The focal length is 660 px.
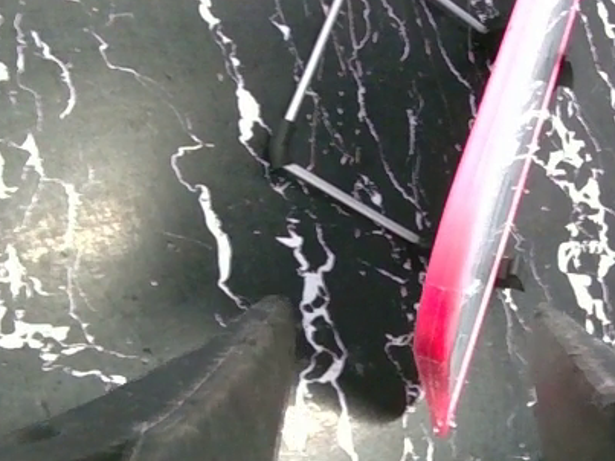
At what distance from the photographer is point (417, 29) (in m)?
0.40

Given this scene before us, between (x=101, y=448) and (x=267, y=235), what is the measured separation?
0.28 m

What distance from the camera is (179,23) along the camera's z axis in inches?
13.48

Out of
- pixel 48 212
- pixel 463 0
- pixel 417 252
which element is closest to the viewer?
pixel 48 212

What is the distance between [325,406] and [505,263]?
0.14 metres

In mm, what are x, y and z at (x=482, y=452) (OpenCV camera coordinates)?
(104, 131, 378)

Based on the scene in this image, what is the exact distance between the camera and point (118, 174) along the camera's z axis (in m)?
0.32

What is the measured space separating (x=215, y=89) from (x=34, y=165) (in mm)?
92

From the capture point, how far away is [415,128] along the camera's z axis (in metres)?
0.39

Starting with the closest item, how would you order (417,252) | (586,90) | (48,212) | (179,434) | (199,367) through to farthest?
1. (179,434)
2. (199,367)
3. (48,212)
4. (417,252)
5. (586,90)

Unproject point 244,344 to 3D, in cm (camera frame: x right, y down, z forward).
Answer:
(-1.0, 1.9, 11.3)

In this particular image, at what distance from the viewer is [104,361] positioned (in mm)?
309

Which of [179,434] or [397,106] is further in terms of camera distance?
[397,106]

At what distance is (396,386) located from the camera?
1.189ft

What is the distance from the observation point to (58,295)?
0.30 metres

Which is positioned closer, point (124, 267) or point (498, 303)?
point (124, 267)

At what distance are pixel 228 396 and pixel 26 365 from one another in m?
0.23

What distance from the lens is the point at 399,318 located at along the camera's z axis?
36.9 centimetres

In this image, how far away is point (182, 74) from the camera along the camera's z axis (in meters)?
0.34

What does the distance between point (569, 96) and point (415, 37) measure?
0.13 metres

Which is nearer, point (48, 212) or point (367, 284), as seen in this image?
point (48, 212)

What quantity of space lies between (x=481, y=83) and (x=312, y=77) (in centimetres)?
11.9

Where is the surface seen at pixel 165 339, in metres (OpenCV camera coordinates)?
(-0.064, 0.050, 0.320)
